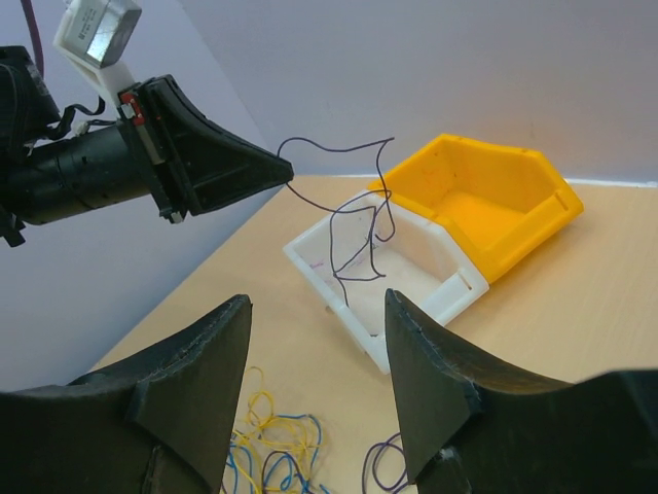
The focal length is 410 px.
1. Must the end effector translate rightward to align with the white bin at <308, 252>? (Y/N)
N
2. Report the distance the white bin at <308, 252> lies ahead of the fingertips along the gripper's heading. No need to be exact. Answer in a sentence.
The forward offset of the white bin at <308, 252> from the gripper's fingertips along the tool axis is 214 millimeters.
